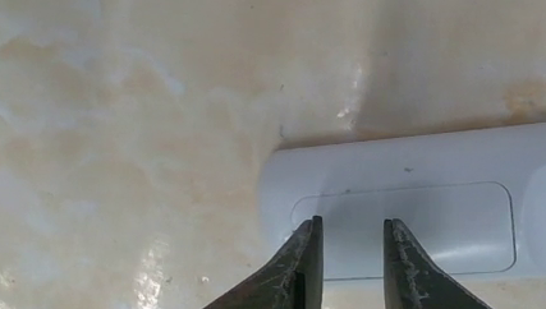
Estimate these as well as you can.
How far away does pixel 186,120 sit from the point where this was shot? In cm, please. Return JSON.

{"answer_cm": 18.2}

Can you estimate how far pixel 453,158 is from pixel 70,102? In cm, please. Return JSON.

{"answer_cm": 12.5}

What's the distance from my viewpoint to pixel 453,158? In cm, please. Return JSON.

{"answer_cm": 14.2}

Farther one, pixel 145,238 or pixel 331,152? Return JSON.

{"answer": "pixel 145,238"}

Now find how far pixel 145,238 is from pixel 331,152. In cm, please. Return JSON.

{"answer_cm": 8.2}

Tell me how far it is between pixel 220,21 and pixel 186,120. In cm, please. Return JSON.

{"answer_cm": 3.5}

